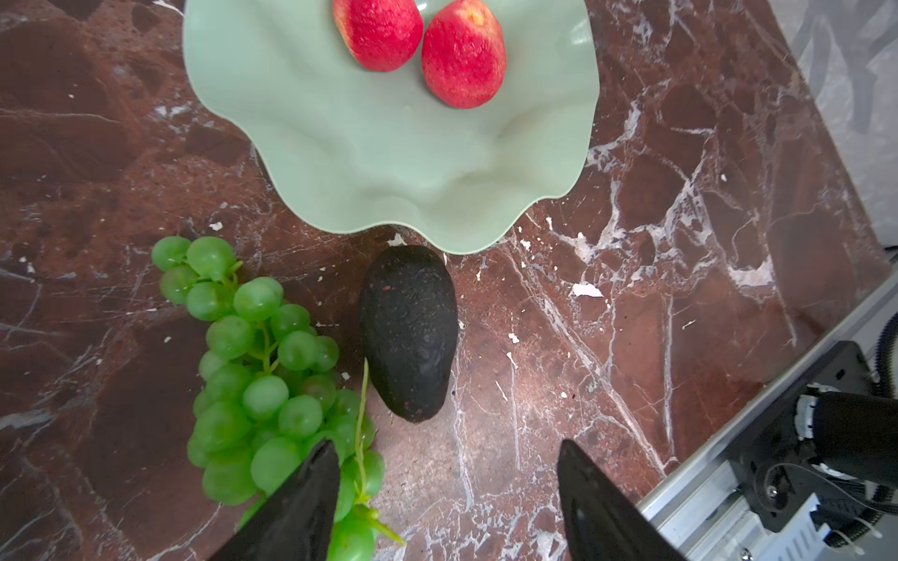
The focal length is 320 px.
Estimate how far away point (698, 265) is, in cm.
28.7
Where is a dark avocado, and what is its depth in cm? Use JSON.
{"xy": [410, 330], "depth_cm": 15.7}
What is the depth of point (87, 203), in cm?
17.3
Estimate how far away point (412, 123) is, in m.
0.227
